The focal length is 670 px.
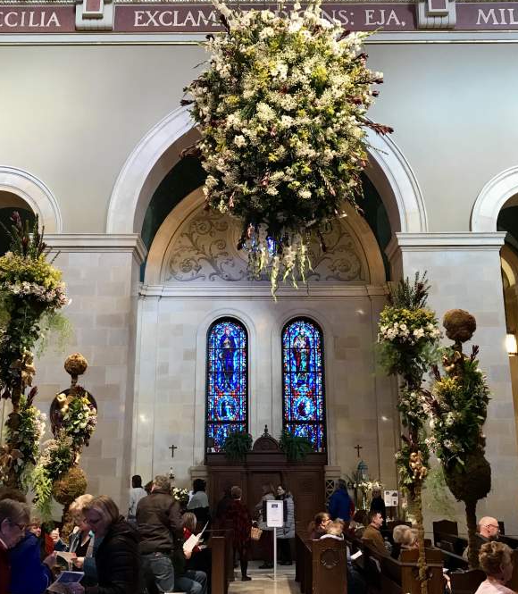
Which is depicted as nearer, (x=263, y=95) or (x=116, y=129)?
(x=263, y=95)

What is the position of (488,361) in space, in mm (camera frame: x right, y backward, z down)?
(3471, -10200, 974)

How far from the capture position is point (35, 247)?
7064mm

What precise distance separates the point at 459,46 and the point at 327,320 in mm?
6515

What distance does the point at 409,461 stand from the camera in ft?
23.6

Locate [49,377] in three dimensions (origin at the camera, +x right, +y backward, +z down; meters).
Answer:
(-3.15, -10.07, 1.21)

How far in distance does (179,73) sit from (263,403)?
285 inches

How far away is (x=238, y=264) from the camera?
16.0 metres

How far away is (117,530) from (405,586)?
373 centimetres

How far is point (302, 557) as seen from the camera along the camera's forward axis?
9.58 meters

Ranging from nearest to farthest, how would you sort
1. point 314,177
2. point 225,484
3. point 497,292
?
point 314,177 → point 497,292 → point 225,484

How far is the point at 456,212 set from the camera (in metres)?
10.9

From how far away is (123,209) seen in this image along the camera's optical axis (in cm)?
1085

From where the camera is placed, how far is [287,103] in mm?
4765

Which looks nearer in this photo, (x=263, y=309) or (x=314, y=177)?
(x=314, y=177)

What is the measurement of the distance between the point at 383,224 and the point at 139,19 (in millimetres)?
5972

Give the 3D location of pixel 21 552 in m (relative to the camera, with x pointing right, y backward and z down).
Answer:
(-1.42, -4.02, 1.53)

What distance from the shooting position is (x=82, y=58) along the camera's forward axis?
37.9ft

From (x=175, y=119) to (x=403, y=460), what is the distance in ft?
22.6

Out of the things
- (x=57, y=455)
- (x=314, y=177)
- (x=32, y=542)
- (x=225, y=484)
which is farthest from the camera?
(x=225, y=484)

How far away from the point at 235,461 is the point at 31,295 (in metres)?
8.43

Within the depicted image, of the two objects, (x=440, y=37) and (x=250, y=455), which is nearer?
(x=440, y=37)

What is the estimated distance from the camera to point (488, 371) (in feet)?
33.3
